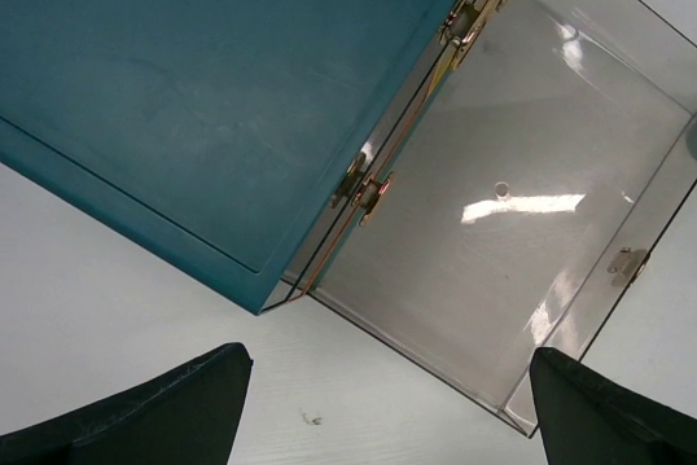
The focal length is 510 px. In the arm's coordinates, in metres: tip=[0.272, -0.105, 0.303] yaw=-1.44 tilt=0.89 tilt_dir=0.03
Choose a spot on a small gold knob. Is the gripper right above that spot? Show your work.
Small gold knob: pixel (627, 258)
Spot straight below the gripper: (364, 318)
Gap right in the image ≈ 0.210 m
Gap up in the image ≈ 0.050 m
Image right, in the arm's axes = (cos(yaw), sin(yaw)) = (cos(-1.44), sin(-1.44)) = (0.130, -0.991)
Image up, in the arm's axes = (-sin(yaw), cos(yaw)) = (0.991, 0.130)
Move = gap right × image right + gap up × image up = 0.210 × (0.130, -0.991) + 0.050 × (0.991, 0.130) = (0.077, -0.202) m
New position = tip + move = (0.272, -0.105) + (0.077, -0.202) = (0.349, -0.307) m
Distance to move = √(0.077² + (-0.202)²) = 0.216 m
Lined up (within 0.02 m)? 0.216 ≥ 0.02, so no
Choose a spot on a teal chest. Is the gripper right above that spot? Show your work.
Teal chest: pixel (219, 96)
Spot straight below the gripper: (364, 318)
Gap right in the image ≈ -0.062 m
Gap up in the image ≈ 0.095 m
Image right, in the arm's axes = (cos(yaw), sin(yaw)) = (cos(-1.44), sin(-1.44)) = (0.130, -0.991)
Image up, in the arm's axes = (-sin(yaw), cos(yaw)) = (0.991, 0.130)
Move = gap right × image right + gap up × image up = -0.062 × (0.130, -0.991) + 0.095 × (0.991, 0.130) = (0.086, 0.074) m
New position = tip + move = (0.272, -0.105) + (0.086, 0.074) = (0.358, -0.031) m
Distance to move = √(0.086² + 0.074²) = 0.113 m
Lined up (within 0.02 m)? 0.113 ≥ 0.02, so no
